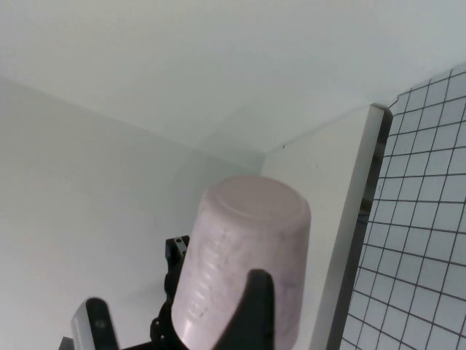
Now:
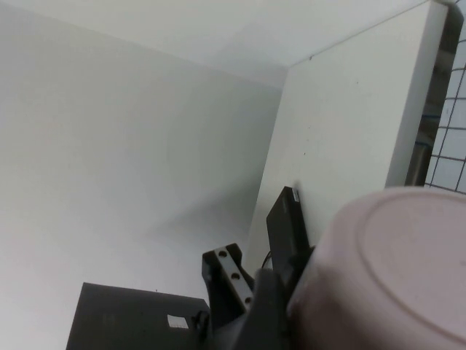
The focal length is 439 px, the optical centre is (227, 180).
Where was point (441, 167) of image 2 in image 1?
[374, 230]
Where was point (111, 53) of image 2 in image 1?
[113, 132]
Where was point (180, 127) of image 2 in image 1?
[167, 200]
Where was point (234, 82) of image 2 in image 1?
[218, 164]
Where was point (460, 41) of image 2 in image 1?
[390, 135]
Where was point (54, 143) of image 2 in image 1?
[52, 206]
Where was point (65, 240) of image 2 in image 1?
[48, 298]
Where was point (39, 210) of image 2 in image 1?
[28, 267]
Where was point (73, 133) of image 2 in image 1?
[70, 198]
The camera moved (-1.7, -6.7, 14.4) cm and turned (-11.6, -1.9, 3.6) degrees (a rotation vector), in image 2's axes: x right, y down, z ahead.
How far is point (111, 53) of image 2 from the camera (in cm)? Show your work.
Match in image 1: (113, 132)
Lens distortion: small
With the camera's turn undone = (113, 132) rotated by (11.6, 1.9, -3.6) degrees = (118, 47)
Parallax in x = 118 - 111 = 7 px, too small to triangulate
Estimated depth ≈ 134.8 cm
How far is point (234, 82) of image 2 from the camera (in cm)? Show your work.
Match in image 1: (218, 164)
Lens distortion: small
With the camera's turn undone = (218, 164) rotated by (11.6, 1.9, -3.6) degrees = (229, 73)
Parallax in y = 73 - 82 = -9 px, too small to triangulate
Estimated depth ≈ 147.8 cm
